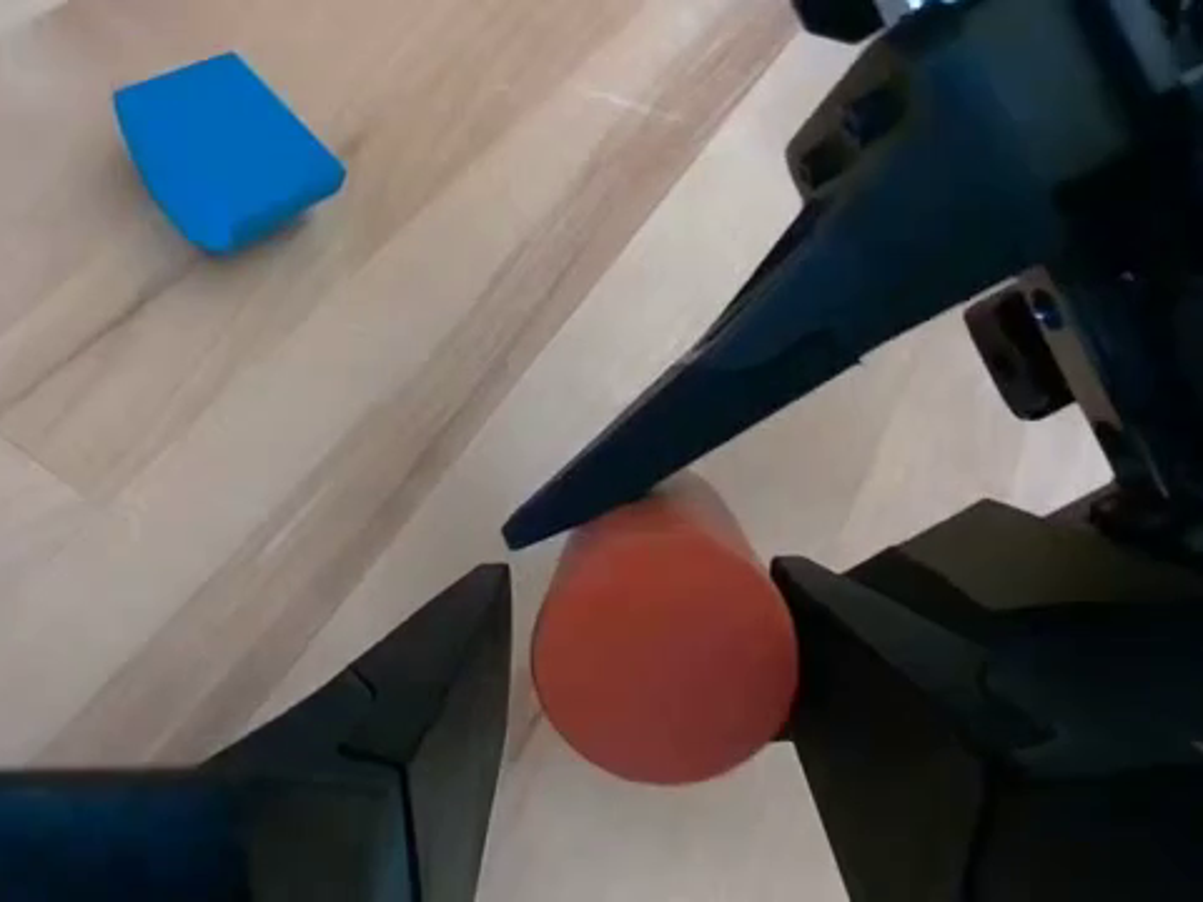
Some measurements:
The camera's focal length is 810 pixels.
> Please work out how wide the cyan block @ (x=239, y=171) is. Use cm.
3.4 centimeters.
